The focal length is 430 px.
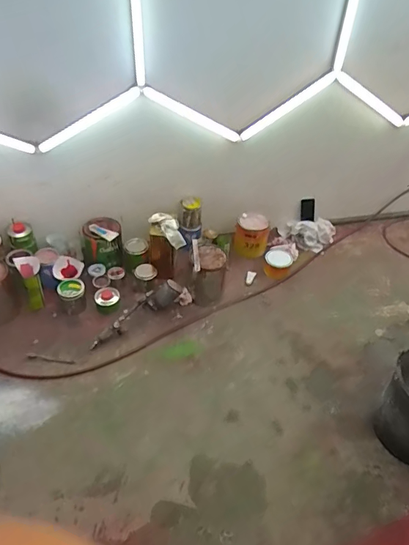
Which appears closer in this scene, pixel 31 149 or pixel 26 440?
pixel 26 440

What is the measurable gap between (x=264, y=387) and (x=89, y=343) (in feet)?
2.295

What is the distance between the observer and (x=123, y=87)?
63.13 inches

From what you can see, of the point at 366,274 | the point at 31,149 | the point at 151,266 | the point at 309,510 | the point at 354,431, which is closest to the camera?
the point at 309,510

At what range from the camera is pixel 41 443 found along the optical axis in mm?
1428

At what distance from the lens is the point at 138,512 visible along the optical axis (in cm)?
128.3

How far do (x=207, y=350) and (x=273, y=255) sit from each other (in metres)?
0.599

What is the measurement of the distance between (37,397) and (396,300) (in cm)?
157.8

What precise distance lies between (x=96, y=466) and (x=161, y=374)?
0.362 m

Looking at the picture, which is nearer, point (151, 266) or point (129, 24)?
point (129, 24)

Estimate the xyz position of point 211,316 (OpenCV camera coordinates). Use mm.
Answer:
(30, 190, 1882)

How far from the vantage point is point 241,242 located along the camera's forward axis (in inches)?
82.20

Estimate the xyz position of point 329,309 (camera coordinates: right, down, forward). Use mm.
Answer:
(558, 165, 1923)

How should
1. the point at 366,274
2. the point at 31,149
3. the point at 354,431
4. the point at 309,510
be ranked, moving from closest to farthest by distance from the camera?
the point at 309,510 → the point at 354,431 → the point at 31,149 → the point at 366,274

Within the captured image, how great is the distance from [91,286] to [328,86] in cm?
136.2

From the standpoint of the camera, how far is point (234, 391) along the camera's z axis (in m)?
1.537

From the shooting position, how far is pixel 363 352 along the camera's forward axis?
181.7 cm

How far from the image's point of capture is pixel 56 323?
1.828m

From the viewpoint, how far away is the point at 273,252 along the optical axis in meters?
2.032

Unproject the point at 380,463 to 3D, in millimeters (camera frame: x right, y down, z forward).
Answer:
(576, 626, 1413)

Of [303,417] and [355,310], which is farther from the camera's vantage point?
[355,310]

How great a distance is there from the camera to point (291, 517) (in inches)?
50.85

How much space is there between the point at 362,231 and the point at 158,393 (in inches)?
58.95
